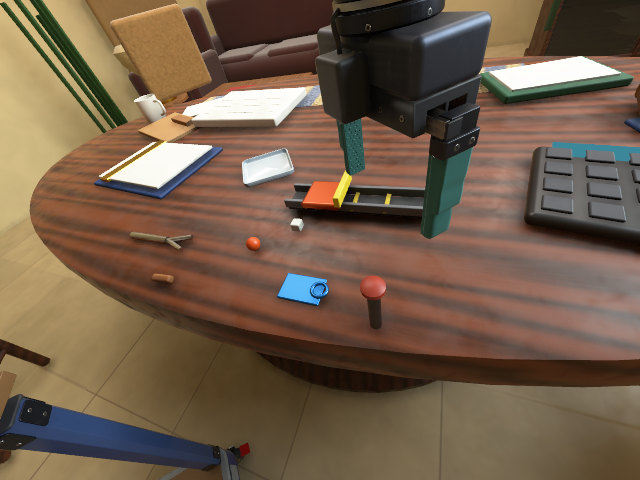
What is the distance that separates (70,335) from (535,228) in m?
2.106

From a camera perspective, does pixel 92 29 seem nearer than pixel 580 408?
No

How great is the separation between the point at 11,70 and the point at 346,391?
388.9 centimetres

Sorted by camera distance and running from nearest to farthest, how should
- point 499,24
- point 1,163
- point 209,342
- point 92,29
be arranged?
point 209,342 → point 1,163 → point 92,29 → point 499,24

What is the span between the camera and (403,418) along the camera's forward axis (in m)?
0.923

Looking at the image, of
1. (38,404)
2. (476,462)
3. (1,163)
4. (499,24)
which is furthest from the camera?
(499,24)

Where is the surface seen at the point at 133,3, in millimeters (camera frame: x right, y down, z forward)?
(-2243, -2845, 3142)

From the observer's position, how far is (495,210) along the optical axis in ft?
1.464

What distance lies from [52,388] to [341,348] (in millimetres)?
1699

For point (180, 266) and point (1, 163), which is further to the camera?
point (1, 163)

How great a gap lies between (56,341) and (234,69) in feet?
10.742

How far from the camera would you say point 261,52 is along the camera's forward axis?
3198 millimetres

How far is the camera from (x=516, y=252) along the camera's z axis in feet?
1.257

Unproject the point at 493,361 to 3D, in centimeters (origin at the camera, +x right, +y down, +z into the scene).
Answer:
(20.8, 14.5, 31.3)

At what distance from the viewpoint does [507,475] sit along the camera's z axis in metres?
0.781

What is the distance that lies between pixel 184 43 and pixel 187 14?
1592 millimetres

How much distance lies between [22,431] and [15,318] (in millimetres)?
1971

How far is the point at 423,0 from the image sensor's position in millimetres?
131

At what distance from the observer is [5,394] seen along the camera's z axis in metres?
0.353

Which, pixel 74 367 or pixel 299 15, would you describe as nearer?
pixel 74 367

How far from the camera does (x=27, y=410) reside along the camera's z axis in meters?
0.381

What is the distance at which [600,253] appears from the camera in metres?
0.358

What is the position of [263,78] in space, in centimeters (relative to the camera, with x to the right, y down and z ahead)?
(-64.7, -184.9, 299.1)
